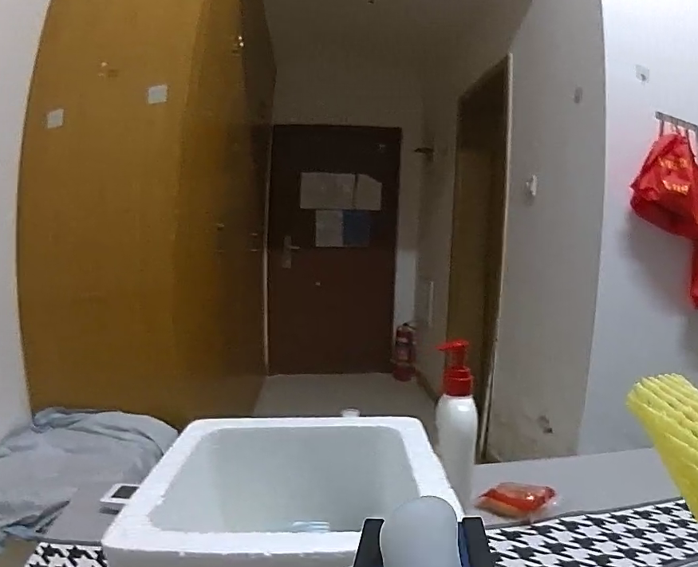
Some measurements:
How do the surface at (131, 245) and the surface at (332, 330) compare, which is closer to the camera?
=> surface at (131, 245)
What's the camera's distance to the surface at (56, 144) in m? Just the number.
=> 1.3
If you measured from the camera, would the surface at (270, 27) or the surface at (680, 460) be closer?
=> surface at (680, 460)
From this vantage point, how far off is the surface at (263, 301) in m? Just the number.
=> 3.9
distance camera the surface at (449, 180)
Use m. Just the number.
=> 3.1
